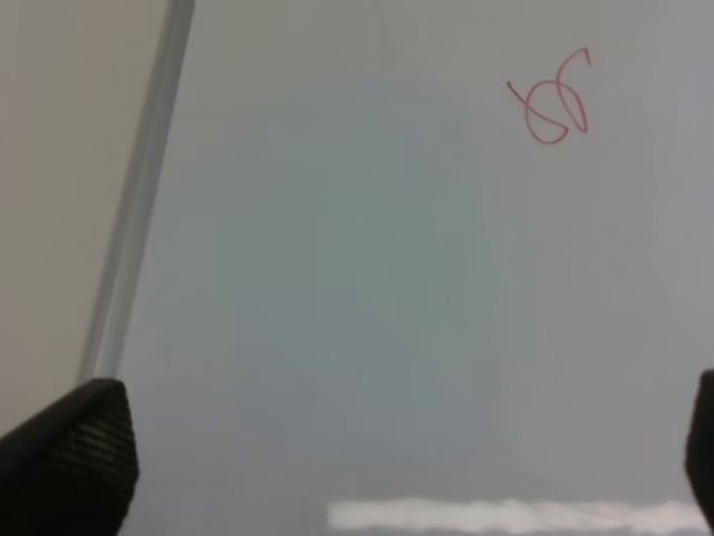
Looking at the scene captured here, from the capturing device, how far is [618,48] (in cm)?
47.5

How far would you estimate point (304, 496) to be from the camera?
0.332 m

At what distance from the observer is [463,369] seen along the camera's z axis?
0.376 meters

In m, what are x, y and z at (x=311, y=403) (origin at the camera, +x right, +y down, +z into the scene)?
(-0.027, 0.070, 0.362)

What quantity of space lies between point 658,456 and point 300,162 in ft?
0.892

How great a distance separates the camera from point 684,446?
1.160 feet

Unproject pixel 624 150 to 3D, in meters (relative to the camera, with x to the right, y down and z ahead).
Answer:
(0.169, -0.079, 0.442)

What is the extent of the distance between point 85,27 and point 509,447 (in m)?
0.436

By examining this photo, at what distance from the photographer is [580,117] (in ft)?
1.485

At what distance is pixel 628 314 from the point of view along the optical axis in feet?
1.295

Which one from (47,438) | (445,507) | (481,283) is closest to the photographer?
(47,438)

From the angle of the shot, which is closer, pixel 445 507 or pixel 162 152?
pixel 445 507

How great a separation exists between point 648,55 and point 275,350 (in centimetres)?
32.7

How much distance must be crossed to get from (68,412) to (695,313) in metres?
0.375

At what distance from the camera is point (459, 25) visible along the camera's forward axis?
1.614 feet

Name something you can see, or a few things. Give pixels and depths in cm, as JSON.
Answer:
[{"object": "notes", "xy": [549, 99], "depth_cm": 46.0}]

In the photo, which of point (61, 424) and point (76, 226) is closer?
point (61, 424)

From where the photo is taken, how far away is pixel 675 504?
1.099ft
